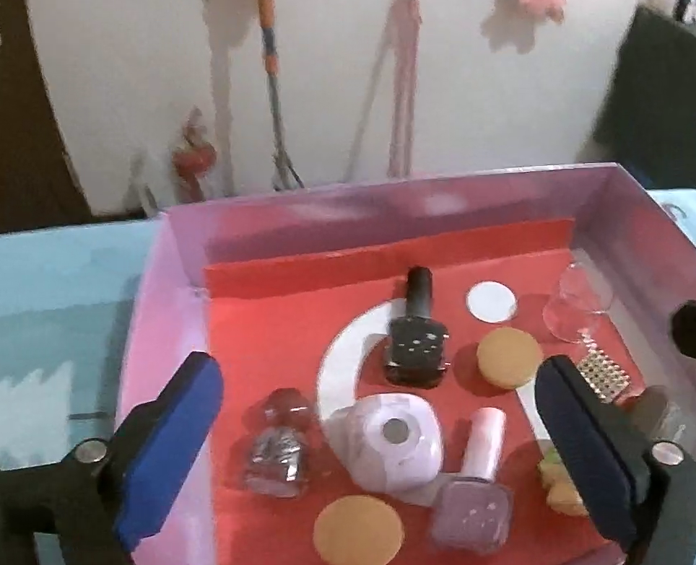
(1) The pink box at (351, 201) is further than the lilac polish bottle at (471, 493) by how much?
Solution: Approx. 80 mm
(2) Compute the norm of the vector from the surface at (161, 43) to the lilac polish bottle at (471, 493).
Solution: Approx. 1212 mm
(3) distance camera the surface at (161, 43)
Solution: Approx. 983 mm
